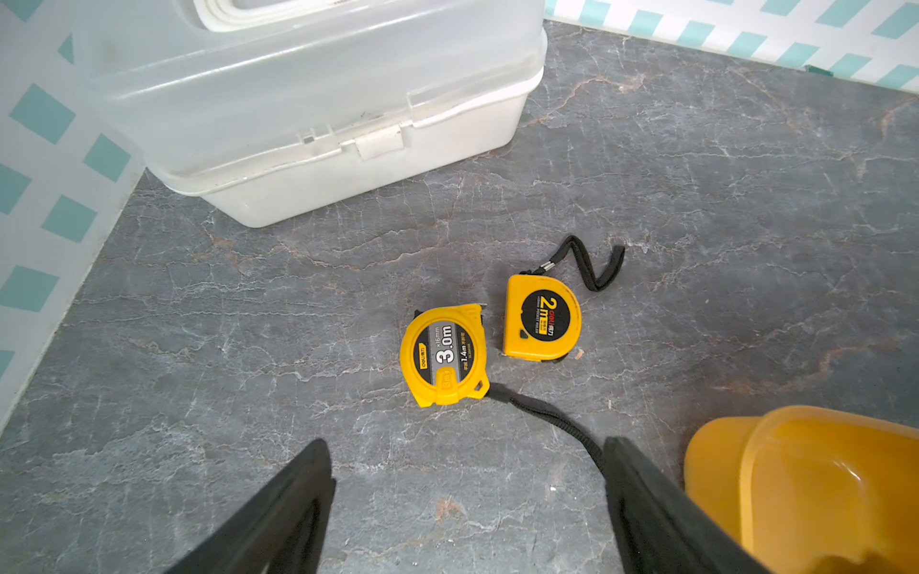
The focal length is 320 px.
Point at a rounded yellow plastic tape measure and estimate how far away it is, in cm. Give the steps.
Position in the image: (445, 353)
Endpoints: (400, 361), (486, 351)
Size in the image = sqrt((486 - 400)^2 + (361 - 351)^2) = 87 px
Physical size: about 5.7 cm
Depth = focal length * physical size / size in the image = 320 * 5.7 / 87 = 21.0 cm
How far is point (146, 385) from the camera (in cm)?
22.5
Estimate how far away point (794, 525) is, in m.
0.218
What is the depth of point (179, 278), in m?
0.247
